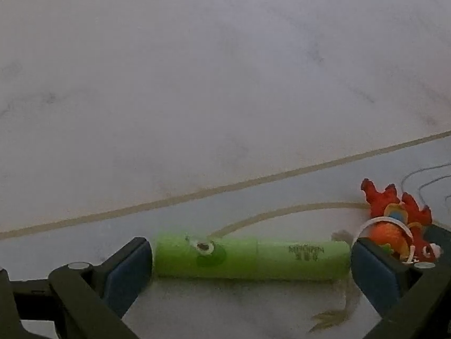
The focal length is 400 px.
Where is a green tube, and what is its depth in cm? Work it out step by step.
Pixel: (178, 256)
Edges: (250, 279), (252, 238)
Apparent span = √((252 - 250)² + (279 - 238)²) = 41 px
Physical span ≈ 1.6 cm
Distance from the camera = focal length × physical span / apparent span = 400 × 1.6 / 41 = 15.6 cm
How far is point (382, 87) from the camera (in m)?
0.26
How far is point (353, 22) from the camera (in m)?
0.32
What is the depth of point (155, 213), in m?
0.17
